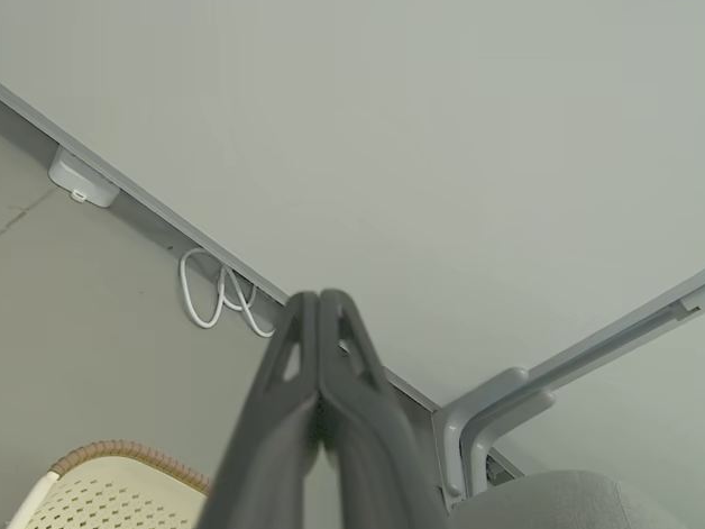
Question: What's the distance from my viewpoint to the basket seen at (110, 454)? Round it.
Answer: It's roughly 0.41 metres from the lens.

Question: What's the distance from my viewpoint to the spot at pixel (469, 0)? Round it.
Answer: It's roughly 0.60 metres from the lens.

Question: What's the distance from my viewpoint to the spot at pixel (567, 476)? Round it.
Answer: It's roughly 0.68 metres from the lens.

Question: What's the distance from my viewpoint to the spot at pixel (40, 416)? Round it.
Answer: It's roughly 0.55 metres from the lens.

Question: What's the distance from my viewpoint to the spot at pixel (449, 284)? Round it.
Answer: It's roughly 0.83 metres from the lens.

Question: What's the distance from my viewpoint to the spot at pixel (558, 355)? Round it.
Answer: It's roughly 0.91 metres from the lens.

